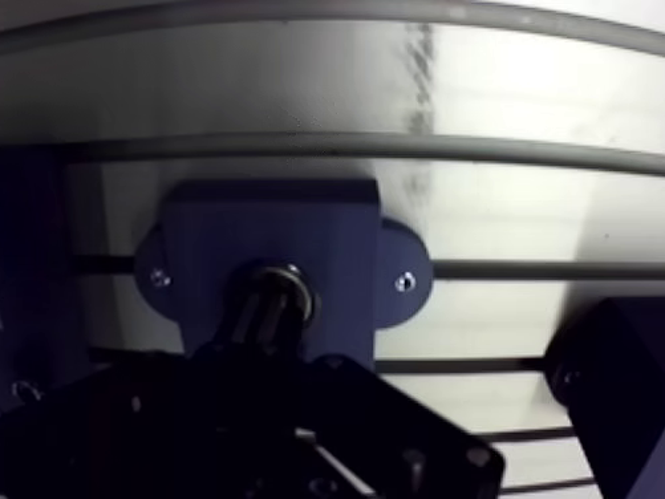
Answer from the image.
Operator: camera distance: pixel (266,335) less than pixel (526,214)? Write 1 for yes and 0 for no.
Robot: 1
Operator: camera distance: pixel (0,271) less than pixel (615,80)? Write 1 for yes and 0 for no.
Robot: 0
Operator: camera distance: pixel (24,77) less than pixel (84,218)? Write 1 for yes and 0 for no.
Robot: 1
Operator: I want to know how far pixel (77,185) is from the camera. Tell me briefly.
Robot: Roughly 189mm from the viewpoint.
Operator: How far are pixel (84,218) and pixel (77,185) from each other? Tell me briefly.
Robot: Close to 15mm.
Operator: What is the true 3D distance from pixel (0,271) to pixel (615,80)? Tell me briefly.
Robot: About 273mm, straight-line.
